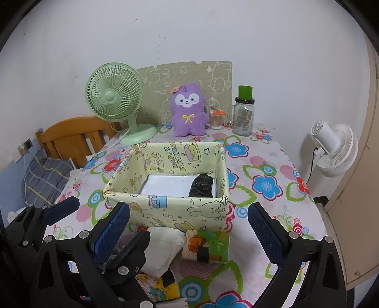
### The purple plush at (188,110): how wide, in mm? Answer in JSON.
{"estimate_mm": 126}

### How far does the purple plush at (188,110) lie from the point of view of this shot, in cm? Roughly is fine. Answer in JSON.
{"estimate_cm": 51}

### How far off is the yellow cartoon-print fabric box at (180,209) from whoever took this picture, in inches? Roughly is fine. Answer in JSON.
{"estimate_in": 8}

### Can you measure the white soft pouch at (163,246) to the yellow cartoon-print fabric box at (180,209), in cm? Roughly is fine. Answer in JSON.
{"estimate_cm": 6}

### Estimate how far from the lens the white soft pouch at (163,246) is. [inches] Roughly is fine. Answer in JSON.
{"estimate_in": 7}

